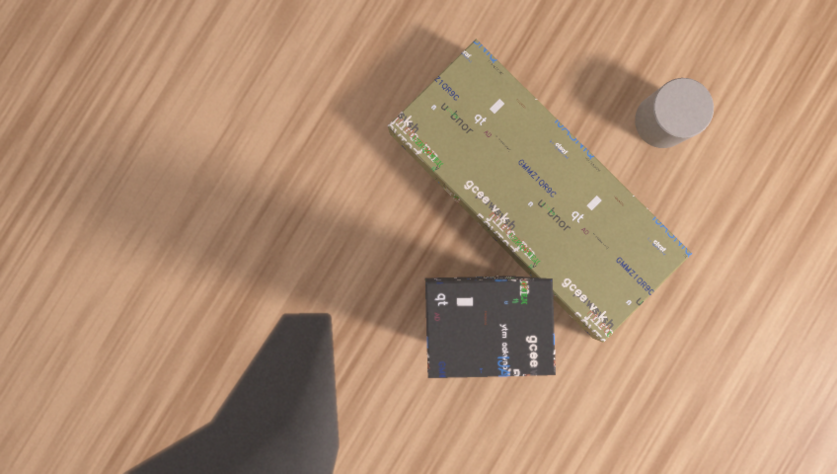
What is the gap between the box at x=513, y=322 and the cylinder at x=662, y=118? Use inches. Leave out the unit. 4.3
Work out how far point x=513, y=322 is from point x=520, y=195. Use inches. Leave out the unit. 5.1
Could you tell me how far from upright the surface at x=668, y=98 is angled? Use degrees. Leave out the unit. 90
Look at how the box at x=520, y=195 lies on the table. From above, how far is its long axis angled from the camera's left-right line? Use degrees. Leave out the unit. 45
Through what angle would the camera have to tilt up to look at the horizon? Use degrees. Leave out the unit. 87
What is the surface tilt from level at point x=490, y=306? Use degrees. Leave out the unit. 0
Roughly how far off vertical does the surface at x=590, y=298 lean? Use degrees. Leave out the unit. 90
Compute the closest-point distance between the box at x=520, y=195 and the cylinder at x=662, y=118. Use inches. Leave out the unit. 1.3
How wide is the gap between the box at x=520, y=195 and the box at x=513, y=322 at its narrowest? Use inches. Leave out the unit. 0.3
